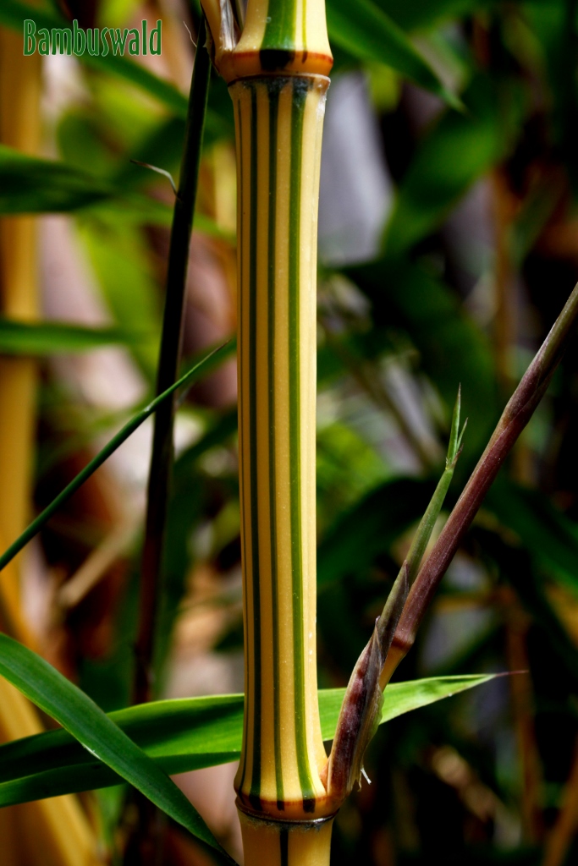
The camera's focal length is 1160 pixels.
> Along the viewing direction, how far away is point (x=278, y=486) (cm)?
29.8 cm.
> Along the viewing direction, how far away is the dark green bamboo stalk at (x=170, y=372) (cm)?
34.3 cm.
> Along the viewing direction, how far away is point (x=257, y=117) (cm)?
29.3 cm.
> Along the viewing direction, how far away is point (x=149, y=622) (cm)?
40.5 cm.
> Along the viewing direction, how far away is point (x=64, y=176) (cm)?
47.8 cm.
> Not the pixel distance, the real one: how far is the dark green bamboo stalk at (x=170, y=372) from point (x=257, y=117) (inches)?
3.3 in.
